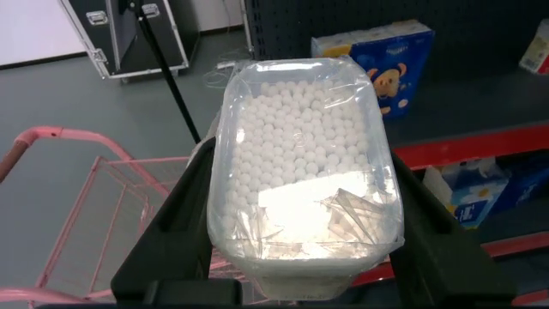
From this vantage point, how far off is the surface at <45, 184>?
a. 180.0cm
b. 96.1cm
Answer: a.
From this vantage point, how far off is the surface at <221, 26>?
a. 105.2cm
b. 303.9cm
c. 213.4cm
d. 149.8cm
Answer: b.
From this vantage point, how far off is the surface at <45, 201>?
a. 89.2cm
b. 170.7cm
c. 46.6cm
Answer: b.
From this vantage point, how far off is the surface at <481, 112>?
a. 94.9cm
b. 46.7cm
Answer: b.
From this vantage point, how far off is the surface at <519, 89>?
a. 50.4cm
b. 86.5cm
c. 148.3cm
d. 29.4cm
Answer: a.
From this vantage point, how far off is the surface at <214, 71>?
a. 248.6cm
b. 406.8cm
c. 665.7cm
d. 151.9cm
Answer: a.
